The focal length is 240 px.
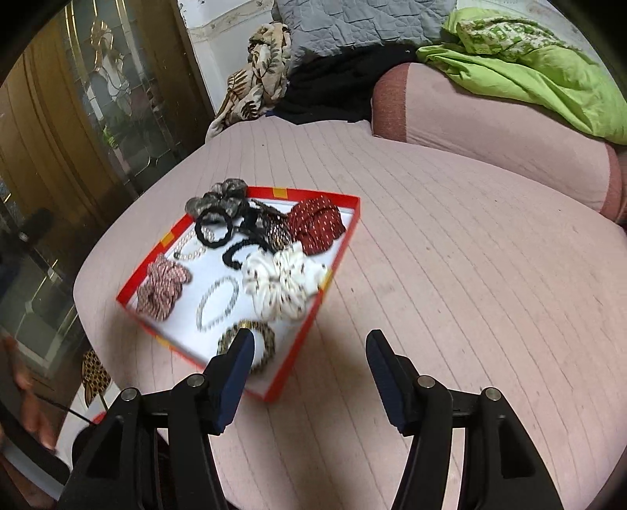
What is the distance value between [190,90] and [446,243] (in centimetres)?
123.3

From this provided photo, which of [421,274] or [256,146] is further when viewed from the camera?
[256,146]

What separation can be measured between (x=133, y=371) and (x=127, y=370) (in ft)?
0.05

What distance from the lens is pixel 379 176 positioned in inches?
15.44

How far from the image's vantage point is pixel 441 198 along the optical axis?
1.086 feet

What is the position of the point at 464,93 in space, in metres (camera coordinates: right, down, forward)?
(0.359, -0.410, 0.354)

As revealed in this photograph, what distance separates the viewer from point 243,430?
0.17 meters

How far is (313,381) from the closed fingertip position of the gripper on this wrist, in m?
0.09

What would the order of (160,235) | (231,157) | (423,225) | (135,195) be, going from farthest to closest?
1. (135,195)
2. (231,157)
3. (160,235)
4. (423,225)

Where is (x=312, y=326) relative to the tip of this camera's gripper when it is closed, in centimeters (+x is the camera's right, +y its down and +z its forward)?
(0.1, 1.9, 10.5)

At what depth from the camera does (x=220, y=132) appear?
770 mm

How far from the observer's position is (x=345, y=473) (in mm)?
141

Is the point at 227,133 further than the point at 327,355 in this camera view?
Yes

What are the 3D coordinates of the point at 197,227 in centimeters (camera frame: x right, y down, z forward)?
(-15.5, -5.9, 30.3)

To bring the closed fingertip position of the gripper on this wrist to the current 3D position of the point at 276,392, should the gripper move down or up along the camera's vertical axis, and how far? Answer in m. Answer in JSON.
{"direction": "down", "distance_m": 0.067}

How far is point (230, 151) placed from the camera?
0.58 metres

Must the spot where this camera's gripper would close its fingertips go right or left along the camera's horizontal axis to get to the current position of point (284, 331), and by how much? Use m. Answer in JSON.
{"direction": "left", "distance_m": 0.025}

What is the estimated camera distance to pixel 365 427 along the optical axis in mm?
163

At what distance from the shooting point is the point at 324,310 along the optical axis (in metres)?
0.24

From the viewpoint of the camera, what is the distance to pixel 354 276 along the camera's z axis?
0.871ft

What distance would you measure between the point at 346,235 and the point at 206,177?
0.41 meters

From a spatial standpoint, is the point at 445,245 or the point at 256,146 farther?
the point at 256,146

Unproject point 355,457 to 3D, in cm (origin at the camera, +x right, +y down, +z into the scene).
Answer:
(3.7, 15.0, 14.8)

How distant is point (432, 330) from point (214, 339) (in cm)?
22.1

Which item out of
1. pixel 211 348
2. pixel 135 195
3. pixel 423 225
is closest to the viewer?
pixel 211 348

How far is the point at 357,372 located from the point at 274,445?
99 millimetres

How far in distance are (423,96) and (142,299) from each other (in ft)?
2.20
